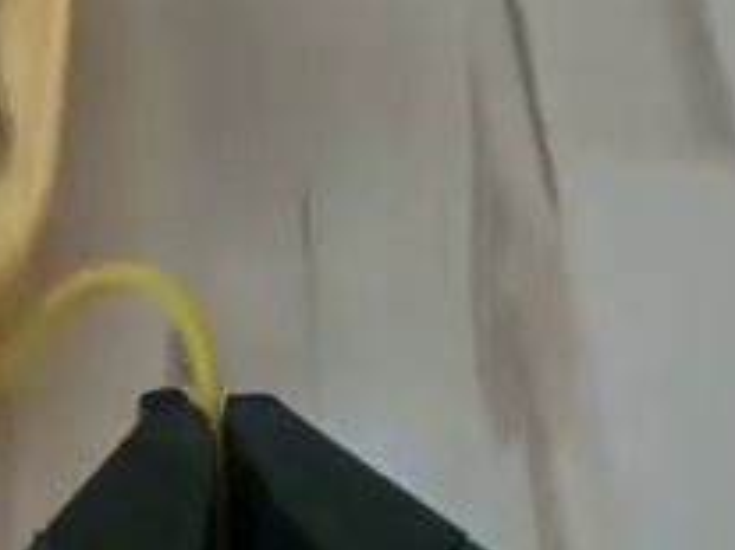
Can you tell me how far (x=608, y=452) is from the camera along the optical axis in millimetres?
248

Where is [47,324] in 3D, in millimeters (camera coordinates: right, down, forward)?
(-67, 11, 236)

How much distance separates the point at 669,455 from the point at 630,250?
45mm

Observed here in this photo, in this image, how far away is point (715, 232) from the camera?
271mm

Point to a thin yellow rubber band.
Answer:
(133, 275)

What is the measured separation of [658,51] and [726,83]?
0.016 m

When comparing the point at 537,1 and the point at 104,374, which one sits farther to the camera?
the point at 537,1

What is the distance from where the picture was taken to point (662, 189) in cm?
27.3

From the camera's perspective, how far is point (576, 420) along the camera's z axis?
250mm

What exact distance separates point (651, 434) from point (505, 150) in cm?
6.8

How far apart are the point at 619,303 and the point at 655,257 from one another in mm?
14

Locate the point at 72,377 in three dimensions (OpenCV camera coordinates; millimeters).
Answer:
(-61, 22, 233)

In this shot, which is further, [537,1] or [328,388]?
[537,1]

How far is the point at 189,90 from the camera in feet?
0.860

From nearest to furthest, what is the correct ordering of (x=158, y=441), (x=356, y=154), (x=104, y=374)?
(x=158, y=441) < (x=104, y=374) < (x=356, y=154)

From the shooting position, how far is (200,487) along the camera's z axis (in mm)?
84

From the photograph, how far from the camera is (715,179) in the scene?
0.907ft

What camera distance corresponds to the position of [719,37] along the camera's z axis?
29.1cm
